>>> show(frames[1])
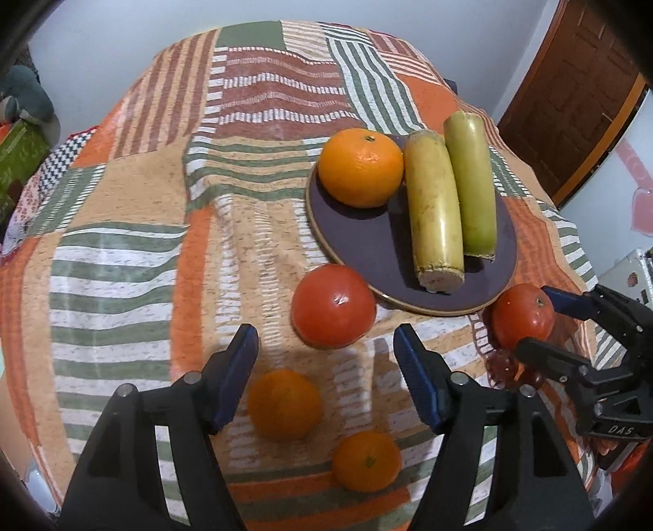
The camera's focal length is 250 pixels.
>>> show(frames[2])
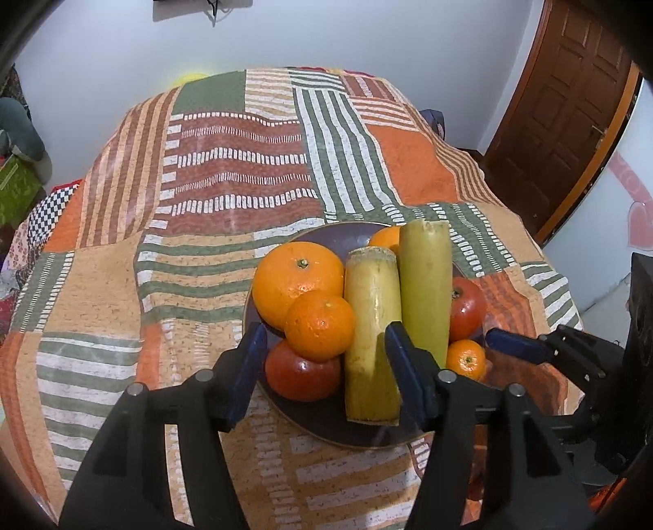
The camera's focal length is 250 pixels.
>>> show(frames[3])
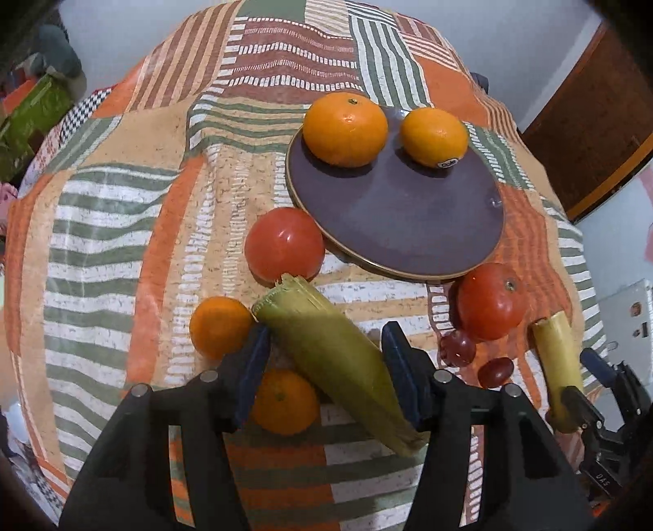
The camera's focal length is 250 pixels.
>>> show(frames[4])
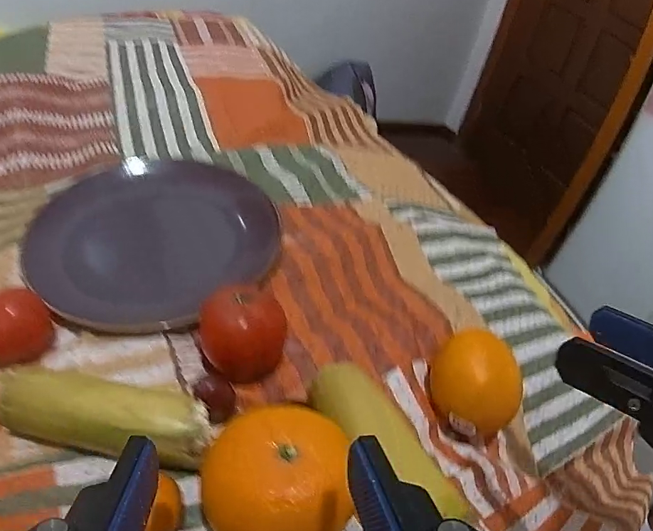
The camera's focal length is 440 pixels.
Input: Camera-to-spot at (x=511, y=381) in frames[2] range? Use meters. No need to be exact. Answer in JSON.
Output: {"answer_m": 0.16}
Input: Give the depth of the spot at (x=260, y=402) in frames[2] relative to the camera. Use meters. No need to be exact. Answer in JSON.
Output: {"answer_m": 0.14}
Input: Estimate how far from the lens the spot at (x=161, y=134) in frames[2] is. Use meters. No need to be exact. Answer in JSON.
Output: {"answer_m": 0.25}
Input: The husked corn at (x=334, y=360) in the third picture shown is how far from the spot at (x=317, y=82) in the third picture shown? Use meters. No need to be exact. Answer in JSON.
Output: {"answer_m": 0.31}
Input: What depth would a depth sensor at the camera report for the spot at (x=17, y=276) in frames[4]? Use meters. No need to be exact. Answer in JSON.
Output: {"answer_m": 0.25}
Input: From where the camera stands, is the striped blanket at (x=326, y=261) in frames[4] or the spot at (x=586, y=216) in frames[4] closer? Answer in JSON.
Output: {"answer": "striped blanket at (x=326, y=261) in frames[4]"}
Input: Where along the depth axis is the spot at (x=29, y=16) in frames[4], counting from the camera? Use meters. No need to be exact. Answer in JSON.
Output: {"answer_m": 0.89}
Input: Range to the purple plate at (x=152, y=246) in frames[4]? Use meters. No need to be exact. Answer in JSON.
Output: {"answer_m": 0.30}
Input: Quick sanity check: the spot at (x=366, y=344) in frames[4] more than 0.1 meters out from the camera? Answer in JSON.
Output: {"answer": true}
